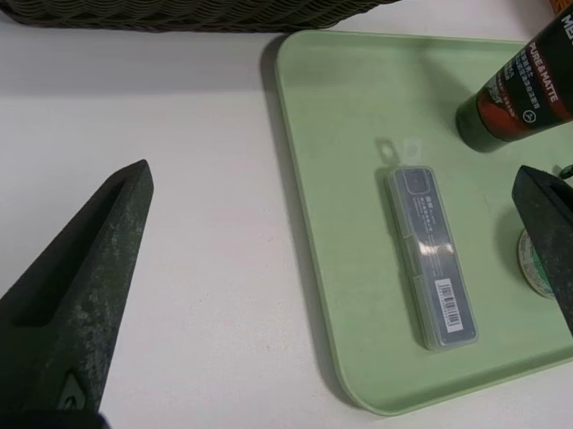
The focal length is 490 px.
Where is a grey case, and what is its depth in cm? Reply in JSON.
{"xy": [429, 255], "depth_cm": 32.7}
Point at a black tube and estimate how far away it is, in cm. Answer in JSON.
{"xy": [555, 74], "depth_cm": 31.9}
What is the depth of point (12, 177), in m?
0.270
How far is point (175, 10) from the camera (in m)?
0.299
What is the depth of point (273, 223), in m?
0.315
